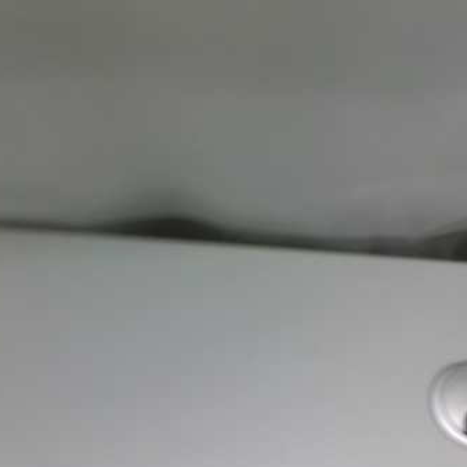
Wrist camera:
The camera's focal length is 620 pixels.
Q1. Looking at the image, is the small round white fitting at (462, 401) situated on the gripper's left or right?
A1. right

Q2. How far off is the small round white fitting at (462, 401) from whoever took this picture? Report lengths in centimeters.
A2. 39.0

